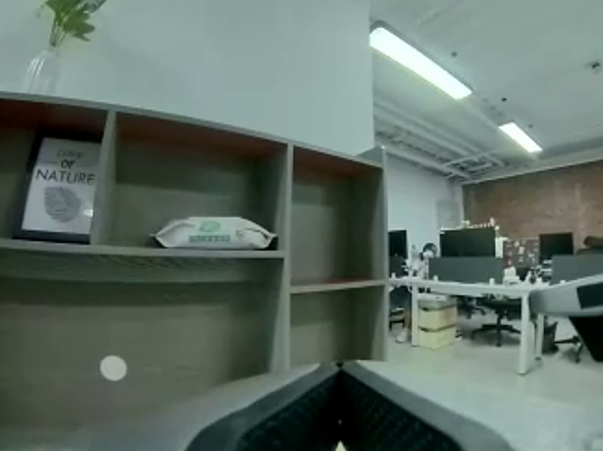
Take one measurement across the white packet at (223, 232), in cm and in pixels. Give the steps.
Real span ≈ 19.9 cm
Endpoints: (156, 232), (271, 232)
Apparent span = 271 - 156 = 115 px
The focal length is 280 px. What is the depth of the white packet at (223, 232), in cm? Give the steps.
Depth = focal length * real span / apparent span = 280 * 19.9 / 115 = 48.5 cm
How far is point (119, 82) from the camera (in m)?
0.459
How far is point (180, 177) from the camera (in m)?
0.521
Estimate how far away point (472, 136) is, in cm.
409.0
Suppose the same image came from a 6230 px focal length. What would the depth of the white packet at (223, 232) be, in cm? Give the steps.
Depth = focal length * real span / apparent span = 6230 * 19.9 / 115 = 1078.1 cm
